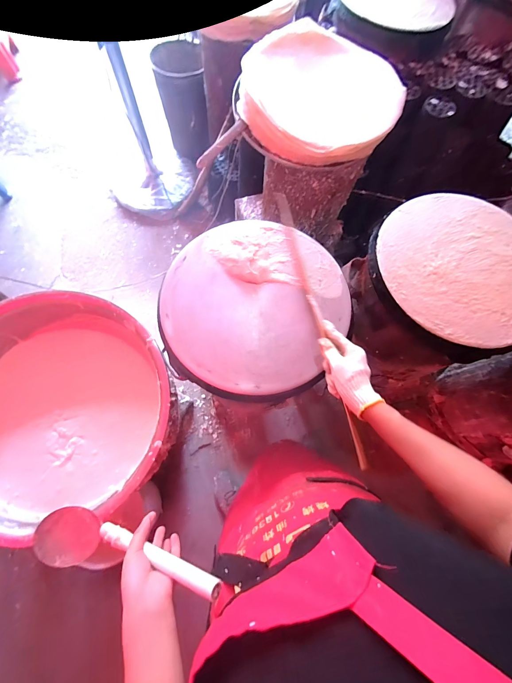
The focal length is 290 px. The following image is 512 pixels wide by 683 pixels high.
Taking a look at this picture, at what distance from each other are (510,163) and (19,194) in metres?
2.39

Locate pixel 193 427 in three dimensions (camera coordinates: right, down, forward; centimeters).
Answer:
(-26.7, 36.8, 125.8)

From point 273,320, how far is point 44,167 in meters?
1.97

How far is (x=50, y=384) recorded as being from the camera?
76.7cm

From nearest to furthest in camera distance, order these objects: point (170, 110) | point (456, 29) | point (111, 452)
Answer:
1. point (111, 452)
2. point (456, 29)
3. point (170, 110)

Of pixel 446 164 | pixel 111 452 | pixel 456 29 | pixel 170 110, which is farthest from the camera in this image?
pixel 170 110

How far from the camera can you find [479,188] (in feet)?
3.89

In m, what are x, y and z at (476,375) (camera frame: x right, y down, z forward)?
(0.661, 0.102, 0.880)

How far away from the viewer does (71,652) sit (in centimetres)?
102.0

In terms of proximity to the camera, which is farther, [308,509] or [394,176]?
[394,176]

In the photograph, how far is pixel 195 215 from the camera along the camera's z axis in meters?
1.56

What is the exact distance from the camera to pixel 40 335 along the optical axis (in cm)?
75.0

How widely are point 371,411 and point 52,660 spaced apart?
1.43 meters

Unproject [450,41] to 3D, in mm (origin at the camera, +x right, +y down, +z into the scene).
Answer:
(692, -1065, 1042)

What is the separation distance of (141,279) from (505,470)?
5.510ft

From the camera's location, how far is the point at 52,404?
2.501 feet

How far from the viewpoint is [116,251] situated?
1523 millimetres

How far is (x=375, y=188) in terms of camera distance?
1.25 m

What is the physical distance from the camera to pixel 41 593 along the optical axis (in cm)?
101.3

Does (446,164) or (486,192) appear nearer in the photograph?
(446,164)

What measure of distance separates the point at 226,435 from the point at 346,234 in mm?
1117

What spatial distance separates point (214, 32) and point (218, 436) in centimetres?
155.9

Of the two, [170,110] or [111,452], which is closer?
[111,452]
